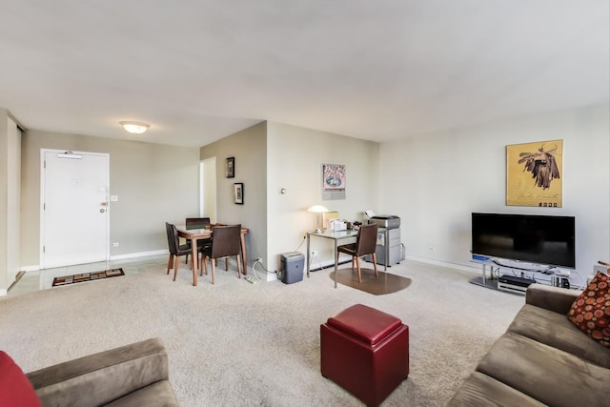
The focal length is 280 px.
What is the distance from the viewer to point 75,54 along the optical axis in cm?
216

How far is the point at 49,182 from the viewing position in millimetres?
4793

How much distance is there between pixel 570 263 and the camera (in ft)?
11.0

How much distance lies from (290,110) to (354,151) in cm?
214

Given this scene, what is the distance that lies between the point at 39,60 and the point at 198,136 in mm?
2916

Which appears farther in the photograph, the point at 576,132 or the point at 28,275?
the point at 28,275

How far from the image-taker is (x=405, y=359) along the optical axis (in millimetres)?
1884

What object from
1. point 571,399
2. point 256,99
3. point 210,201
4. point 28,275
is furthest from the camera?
point 210,201

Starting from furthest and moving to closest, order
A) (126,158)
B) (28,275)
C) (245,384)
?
(126,158) > (28,275) > (245,384)

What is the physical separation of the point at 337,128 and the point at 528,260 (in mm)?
3240

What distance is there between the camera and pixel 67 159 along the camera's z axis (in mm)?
4934

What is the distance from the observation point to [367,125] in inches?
172

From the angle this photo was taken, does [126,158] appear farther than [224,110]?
Yes

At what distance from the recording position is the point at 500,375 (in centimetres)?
135

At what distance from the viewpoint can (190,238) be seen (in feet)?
13.3

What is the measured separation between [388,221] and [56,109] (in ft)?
16.7

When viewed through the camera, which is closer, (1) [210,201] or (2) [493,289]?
(2) [493,289]

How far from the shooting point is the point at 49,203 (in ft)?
15.7

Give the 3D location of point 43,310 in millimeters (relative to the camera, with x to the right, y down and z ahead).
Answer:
(-2886, 1177, 3064)

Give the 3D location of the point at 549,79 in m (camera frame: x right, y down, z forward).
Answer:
(2.35, -1.19, 2.67)

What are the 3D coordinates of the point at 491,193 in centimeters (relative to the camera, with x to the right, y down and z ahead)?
(286, -16, 427)

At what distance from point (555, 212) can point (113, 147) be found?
24.0 feet

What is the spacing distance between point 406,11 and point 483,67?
117 centimetres
